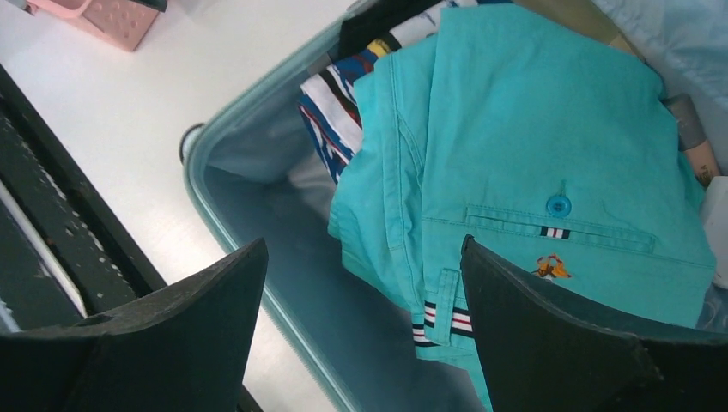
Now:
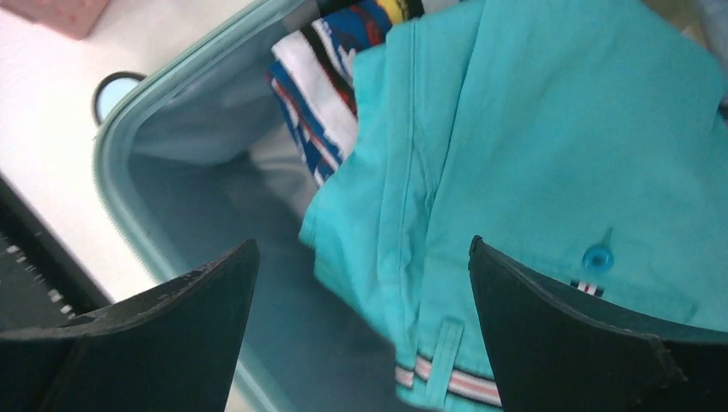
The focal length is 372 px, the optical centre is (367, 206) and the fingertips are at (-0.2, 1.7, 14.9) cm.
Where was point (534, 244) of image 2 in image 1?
[505, 200]
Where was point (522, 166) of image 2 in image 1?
[484, 139]
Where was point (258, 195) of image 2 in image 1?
[296, 207]
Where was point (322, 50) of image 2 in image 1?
[334, 84]
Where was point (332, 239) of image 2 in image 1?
[350, 220]
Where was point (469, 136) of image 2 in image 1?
[440, 122]
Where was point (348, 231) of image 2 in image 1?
[361, 207]
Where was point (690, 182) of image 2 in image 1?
[624, 140]
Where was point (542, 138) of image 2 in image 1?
[495, 118]
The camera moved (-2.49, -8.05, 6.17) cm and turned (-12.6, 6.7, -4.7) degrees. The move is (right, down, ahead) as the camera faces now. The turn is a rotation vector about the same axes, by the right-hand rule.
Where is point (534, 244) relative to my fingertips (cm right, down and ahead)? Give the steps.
Same point in image 1: (505, 200)
Lens distortion: small
Without the rotation = (505, 200) rotated by (12.6, -6.7, 4.7) degrees = (463, 128)
Parallax in y = 128 - 244 = -116 px
Pixels from centre = 128 - 206 = -78 px
Depth = (focal length * move down - pixels from centre * move ahead) / parallax = (372 * (-8.05) - (-78) * 6.17) / (-116) = (-2994.6 - (-481.26)) / (-116) = -2513.34 / (-116) = 21.7 cm
Right of the camera = (x - centre x) * depth / focal length = (534 - 367) * 21.7 / 372 = 9.7 cm
Down from the camera = (y - centre y) * depth / focal length = (244 - 206) * 21.7 / 372 = 2.2 cm
From the fingertips = (right, down, depth) - fingertips = (9.7, 2.2, 21.7) - (-0.2, 1.7, 14.9) = (9.9, 0.5, 6.8) cm
Between the fingers? no
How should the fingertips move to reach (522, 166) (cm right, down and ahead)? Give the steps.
Same point in image 1: (484, 139)
Lens distortion: small
Without the rotation = (484, 139) rotated by (12.6, -6.7, 4.7) degrees = (452, 62)
Parallax in y = 62 - 166 = -104 px
Pixels from centre = 62 - 206 = -144 px
Depth = (focal length * move down - pixels from centre * move ahead) / parallax = (372 * (-8.05) - (-144) * 6.17) / (-104) = (-2994.6 - (-888.48)) / (-104) = -2106.12 / (-104) = 20.3 cm
Right of the camera = (x - centre x) * depth / focal length = (522 - 367) * 20.3 / 372 = 8.5 cm
Down from the camera = (y - centre y) * depth / focal length = (166 - 206) * 20.3 / 372 = -2.2 cm
From the fingertips = (right, down, depth) - fingertips = (8.5, -2.2, 20.3) - (-0.2, 1.7, 14.9) = (8.7, -3.9, 5.4) cm
Between the fingers? no
